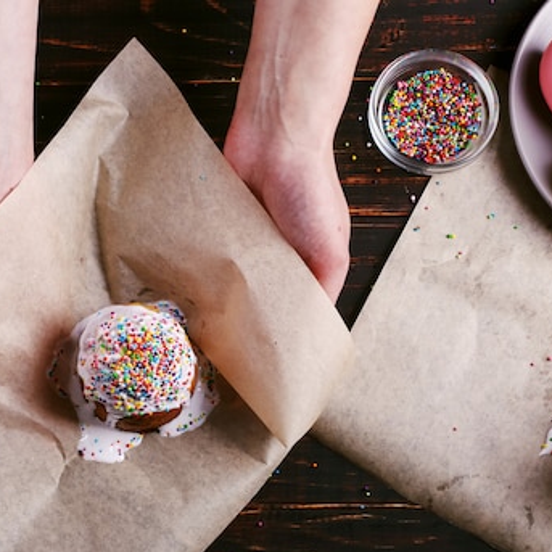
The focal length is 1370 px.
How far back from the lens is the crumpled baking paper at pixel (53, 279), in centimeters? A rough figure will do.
69 cm.
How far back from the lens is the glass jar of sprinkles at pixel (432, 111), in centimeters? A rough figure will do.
75 cm.
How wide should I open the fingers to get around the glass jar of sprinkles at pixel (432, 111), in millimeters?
Around 68 mm, I'd say.
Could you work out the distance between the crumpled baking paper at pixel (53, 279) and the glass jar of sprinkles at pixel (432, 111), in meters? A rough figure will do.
It comes to 0.23 m.
